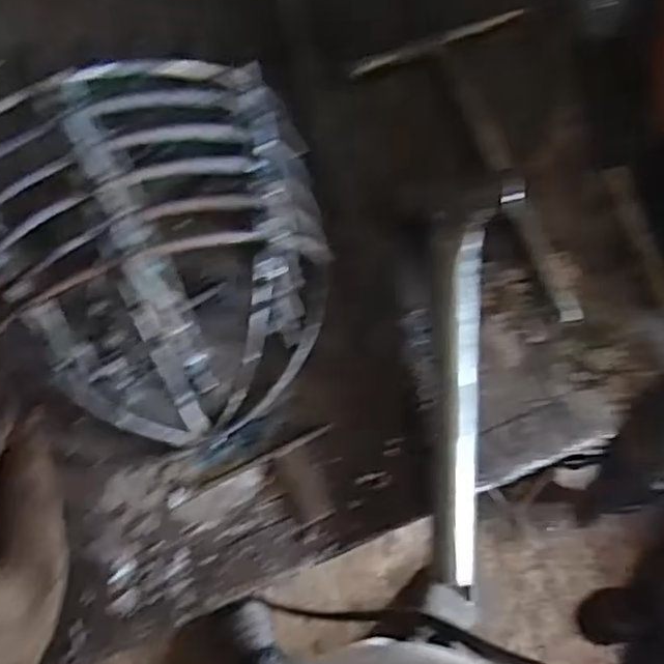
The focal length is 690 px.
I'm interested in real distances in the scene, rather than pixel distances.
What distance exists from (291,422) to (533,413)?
0.15 m

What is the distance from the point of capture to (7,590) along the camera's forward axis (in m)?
0.28

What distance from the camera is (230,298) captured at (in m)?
0.44

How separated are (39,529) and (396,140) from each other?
1.044 ft

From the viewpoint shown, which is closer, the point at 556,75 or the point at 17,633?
the point at 17,633

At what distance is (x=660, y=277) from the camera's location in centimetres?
42.8

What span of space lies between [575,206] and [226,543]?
1.011 ft

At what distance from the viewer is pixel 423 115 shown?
46.5 cm

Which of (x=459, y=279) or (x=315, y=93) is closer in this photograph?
(x=459, y=279)

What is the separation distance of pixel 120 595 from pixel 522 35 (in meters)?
0.44

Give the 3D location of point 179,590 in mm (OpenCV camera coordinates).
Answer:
(-85, 145, 377)

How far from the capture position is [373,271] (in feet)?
1.44

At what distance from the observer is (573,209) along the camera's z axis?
0.46 m

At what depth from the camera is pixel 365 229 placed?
445mm

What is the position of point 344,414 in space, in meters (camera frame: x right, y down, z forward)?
(0.007, 0.051, 0.418)

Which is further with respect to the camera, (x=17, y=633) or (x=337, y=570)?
(x=337, y=570)

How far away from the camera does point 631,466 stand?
9.70 inches

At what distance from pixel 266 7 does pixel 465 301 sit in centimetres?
25.3

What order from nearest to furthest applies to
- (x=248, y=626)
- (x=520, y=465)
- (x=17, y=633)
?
(x=17, y=633) → (x=520, y=465) → (x=248, y=626)

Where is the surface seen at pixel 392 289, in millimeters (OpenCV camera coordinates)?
(38, -26, 438)

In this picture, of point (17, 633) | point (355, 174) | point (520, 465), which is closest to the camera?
point (17, 633)

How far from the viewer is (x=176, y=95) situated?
0.38 m

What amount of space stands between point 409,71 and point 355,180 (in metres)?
0.09
